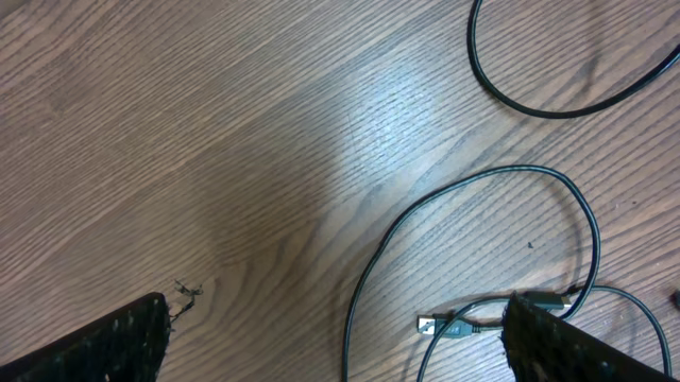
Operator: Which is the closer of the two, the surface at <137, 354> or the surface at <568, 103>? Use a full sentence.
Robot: In this photo, of the surface at <137, 354> and the surface at <568, 103>, the one closer to the camera is the surface at <137, 354>.
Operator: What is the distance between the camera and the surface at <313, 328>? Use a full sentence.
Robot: Measured from the camera, the surface at <313, 328> is 27.4 centimeters away.
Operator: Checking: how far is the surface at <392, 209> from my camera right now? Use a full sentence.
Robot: The distance from the camera to the surface at <392, 209> is 26.5 centimeters.
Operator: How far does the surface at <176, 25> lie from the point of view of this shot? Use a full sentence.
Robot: Relative to the camera, the surface at <176, 25> sits at a depth of 25.8 centimeters.
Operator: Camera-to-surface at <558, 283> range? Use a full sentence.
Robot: The distance between the camera and the surface at <558, 283> comes out to 26.6 centimeters.
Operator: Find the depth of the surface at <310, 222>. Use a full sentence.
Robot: The estimated depth of the surface at <310, 222> from the camera is 26.7 centimeters.
